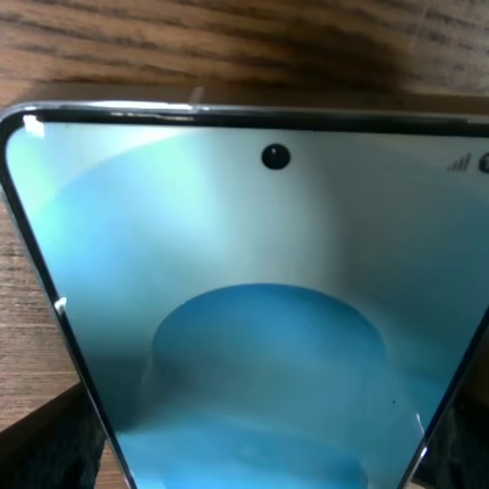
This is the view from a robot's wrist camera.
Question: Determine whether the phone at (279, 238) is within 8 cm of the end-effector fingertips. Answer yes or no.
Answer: Yes

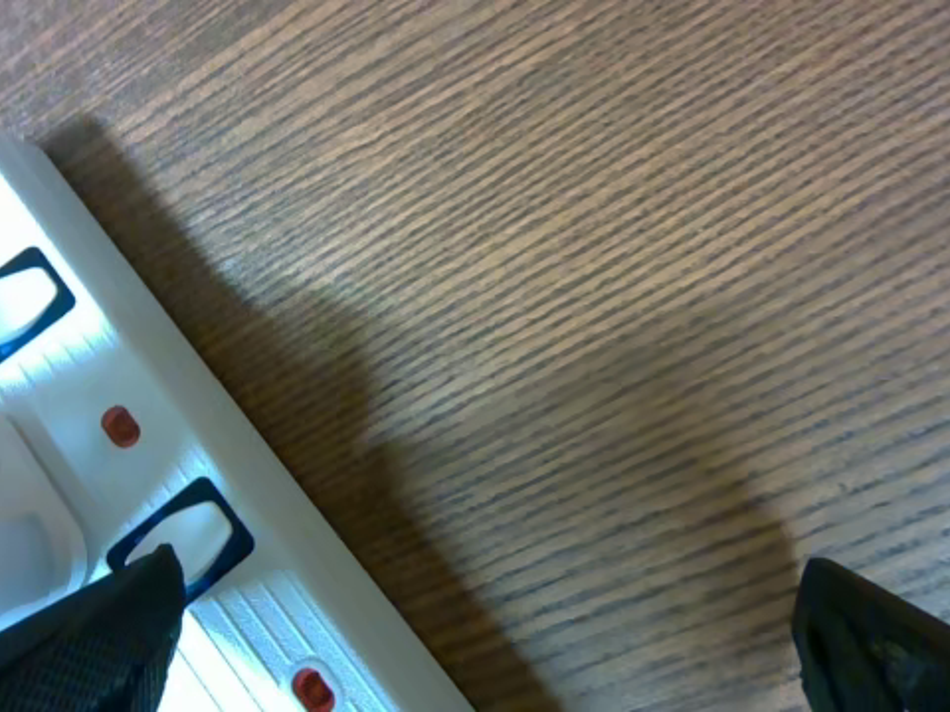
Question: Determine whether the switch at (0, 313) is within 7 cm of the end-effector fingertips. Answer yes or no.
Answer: No

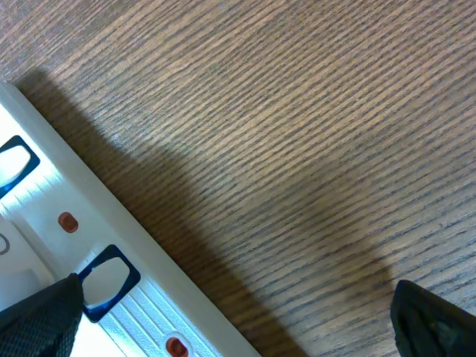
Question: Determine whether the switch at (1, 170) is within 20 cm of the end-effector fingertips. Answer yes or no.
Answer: Yes

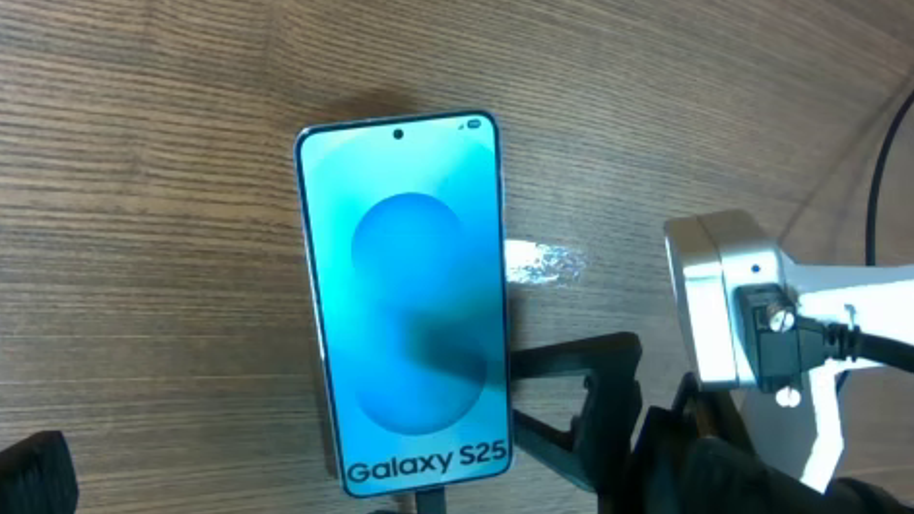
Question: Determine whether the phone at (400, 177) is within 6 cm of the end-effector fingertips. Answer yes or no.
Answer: No

